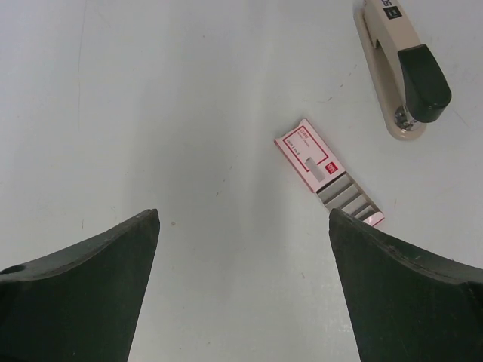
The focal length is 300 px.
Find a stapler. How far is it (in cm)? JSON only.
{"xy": [411, 87], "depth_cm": 25.2}
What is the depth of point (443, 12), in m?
0.315
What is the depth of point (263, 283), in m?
0.293
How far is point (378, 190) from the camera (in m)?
0.294
